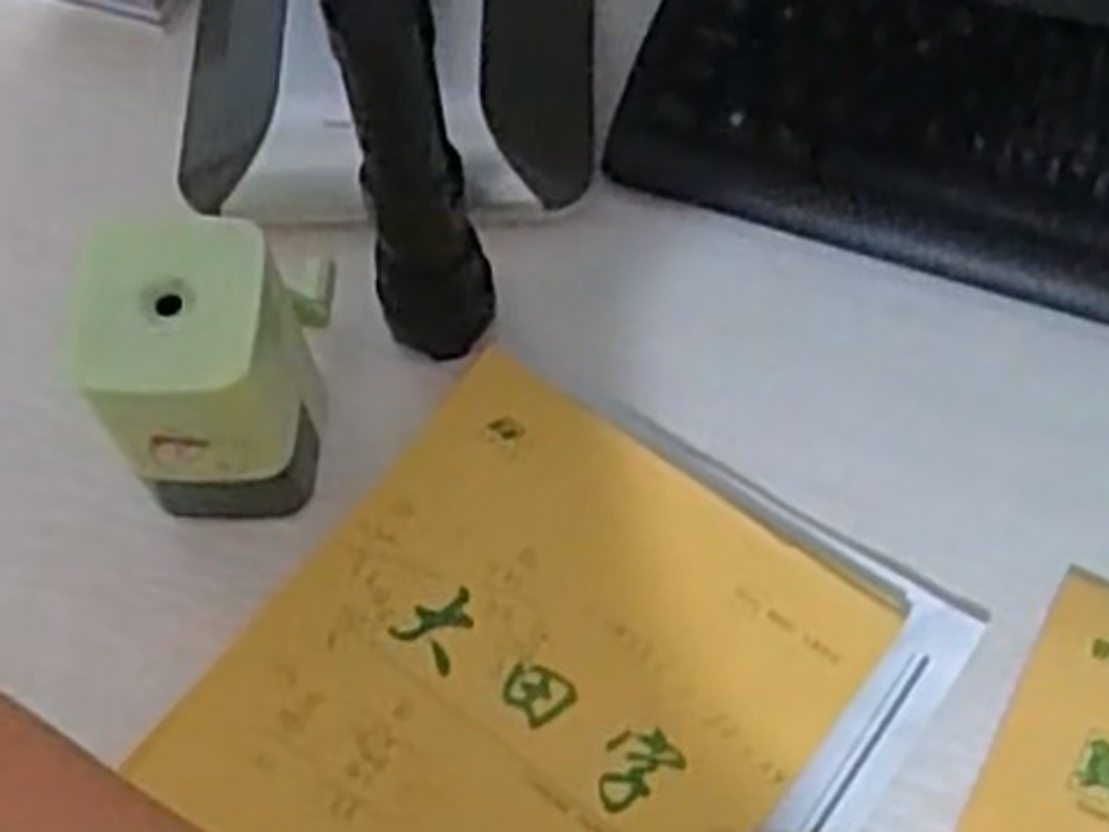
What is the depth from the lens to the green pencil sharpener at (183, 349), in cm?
54.4
